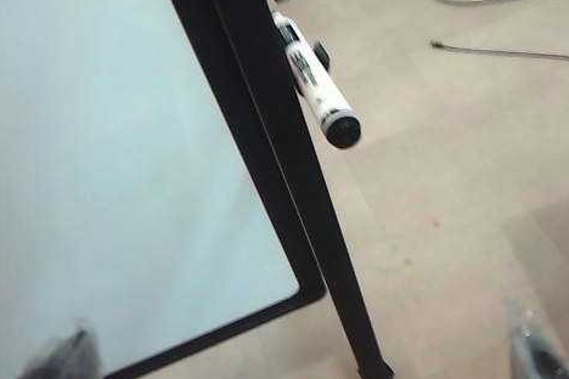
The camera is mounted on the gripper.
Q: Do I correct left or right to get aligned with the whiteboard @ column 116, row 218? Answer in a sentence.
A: To reach the whiteboard, the hand has to go left.
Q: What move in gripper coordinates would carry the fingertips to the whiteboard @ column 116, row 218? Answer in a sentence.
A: Measured from the fingertips in the gripper's frame, the whiteboard @ column 116, row 218 lies 11.6 cm left, 10.9 cm down and 15.2 cm forward.
